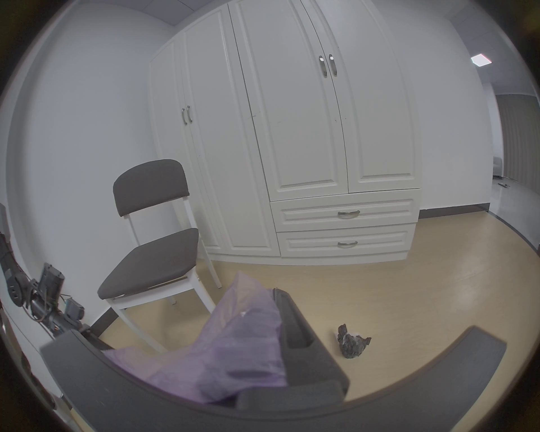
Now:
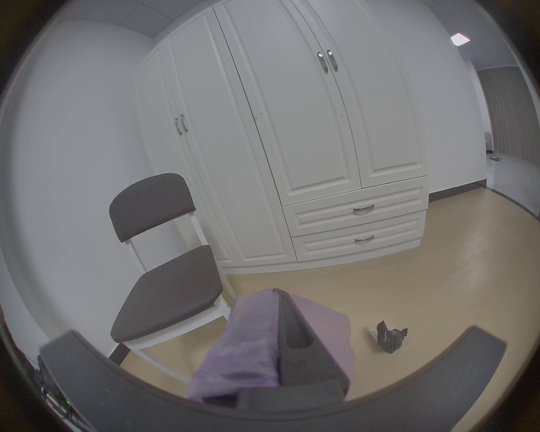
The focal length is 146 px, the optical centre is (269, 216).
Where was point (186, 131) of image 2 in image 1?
[191, 121]
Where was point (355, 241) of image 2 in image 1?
[338, 244]
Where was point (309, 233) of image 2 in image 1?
[294, 230]
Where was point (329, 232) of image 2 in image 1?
[313, 232]
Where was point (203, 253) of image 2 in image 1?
[190, 233]
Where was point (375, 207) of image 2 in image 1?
[360, 214]
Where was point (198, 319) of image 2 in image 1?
[172, 288]
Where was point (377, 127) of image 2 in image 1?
[370, 134]
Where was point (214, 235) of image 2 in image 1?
[207, 223]
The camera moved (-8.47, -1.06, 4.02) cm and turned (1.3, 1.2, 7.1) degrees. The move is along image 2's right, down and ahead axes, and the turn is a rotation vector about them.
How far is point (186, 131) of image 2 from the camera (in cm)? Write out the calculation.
Same point in image 1: (191, 121)
Lens distortion: too large to triangulate
Depth by eye ≈ 66.4 cm
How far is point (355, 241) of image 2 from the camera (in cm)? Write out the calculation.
Same point in image 1: (338, 244)
Lens distortion: too large to triangulate
Depth by eye ≈ 72.3 cm
